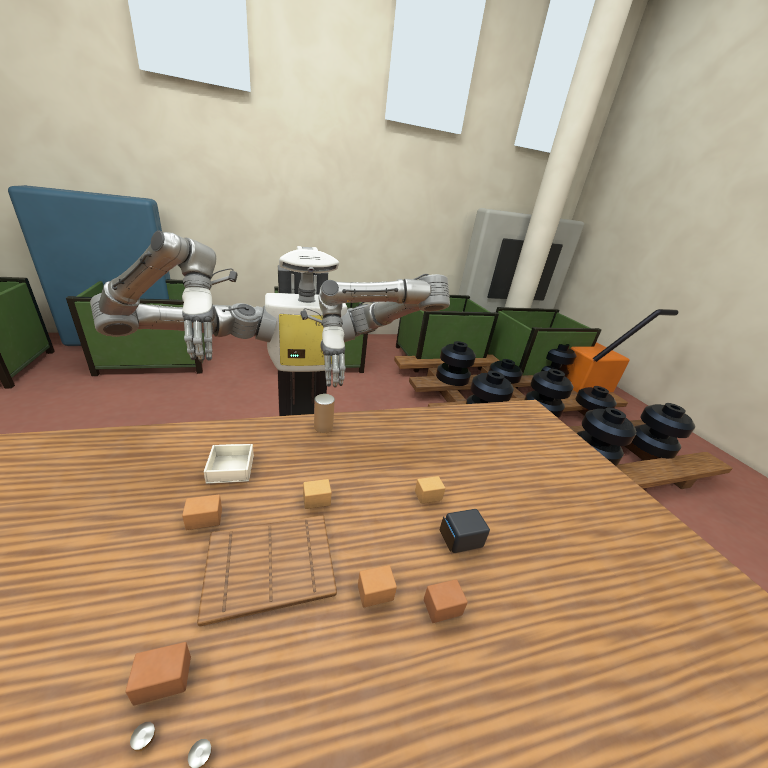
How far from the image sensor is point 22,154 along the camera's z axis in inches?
104.23

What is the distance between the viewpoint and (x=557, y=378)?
8.672 ft

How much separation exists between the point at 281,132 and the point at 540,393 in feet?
10.18

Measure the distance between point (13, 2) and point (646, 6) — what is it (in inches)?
203.78

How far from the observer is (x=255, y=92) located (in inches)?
112.05

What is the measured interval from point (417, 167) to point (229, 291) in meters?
2.26

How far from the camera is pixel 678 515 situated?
2169 mm

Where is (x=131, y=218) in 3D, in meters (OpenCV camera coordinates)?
(-1.997, -1.309, 2.748)

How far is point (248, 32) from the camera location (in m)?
2.66

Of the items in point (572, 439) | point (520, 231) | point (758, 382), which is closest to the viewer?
point (572, 439)

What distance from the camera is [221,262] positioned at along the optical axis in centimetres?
339.1

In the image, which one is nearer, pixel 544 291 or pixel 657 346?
pixel 657 346

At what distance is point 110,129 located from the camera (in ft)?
8.91

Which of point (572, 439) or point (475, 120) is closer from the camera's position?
point (572, 439)

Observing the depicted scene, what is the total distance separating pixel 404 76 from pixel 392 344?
243.0 cm

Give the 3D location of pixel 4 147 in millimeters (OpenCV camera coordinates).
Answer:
(-2843, -1772, 2603)

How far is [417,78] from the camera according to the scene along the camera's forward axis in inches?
119.65

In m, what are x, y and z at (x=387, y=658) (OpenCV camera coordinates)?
(0.006, 0.503, 0.636)

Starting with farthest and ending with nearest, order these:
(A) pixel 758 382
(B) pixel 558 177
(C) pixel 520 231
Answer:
(C) pixel 520 231 > (B) pixel 558 177 > (A) pixel 758 382

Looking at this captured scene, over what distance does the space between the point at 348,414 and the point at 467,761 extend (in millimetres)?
932

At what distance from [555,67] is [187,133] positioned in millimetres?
3406

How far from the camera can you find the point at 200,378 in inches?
113.83

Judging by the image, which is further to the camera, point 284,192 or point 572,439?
point 284,192
